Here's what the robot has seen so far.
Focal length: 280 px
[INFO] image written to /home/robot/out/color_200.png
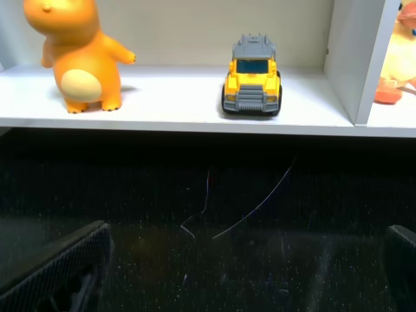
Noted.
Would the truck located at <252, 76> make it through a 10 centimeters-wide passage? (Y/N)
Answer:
Y.
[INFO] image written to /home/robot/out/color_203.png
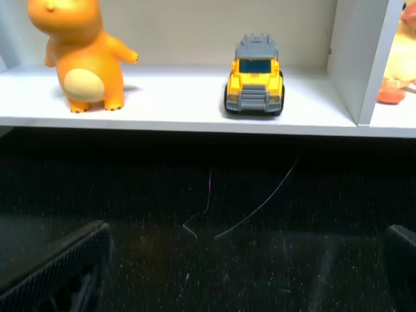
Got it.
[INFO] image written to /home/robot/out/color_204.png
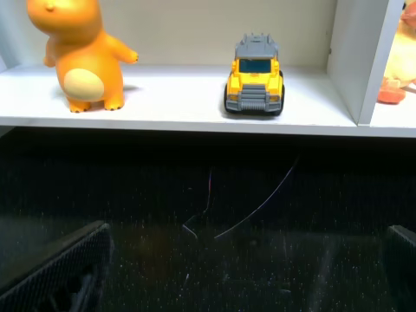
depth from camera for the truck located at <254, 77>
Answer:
28.2 centimeters.
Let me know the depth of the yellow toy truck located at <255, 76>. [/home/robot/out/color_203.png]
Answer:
28.4 centimeters.
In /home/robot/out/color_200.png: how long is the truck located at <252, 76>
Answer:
8.1 centimeters.
